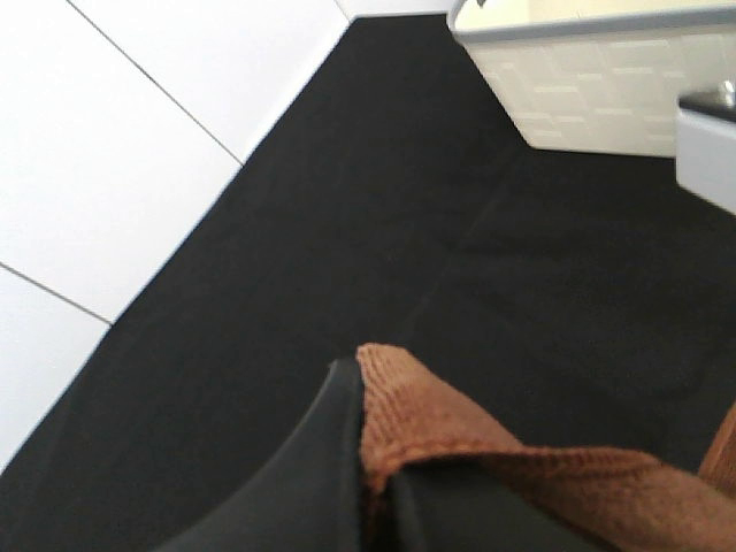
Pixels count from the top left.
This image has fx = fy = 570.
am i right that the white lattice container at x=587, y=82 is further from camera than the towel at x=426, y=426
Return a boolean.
true
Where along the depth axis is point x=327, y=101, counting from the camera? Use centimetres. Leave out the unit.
111.5
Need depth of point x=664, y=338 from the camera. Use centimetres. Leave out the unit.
53.3
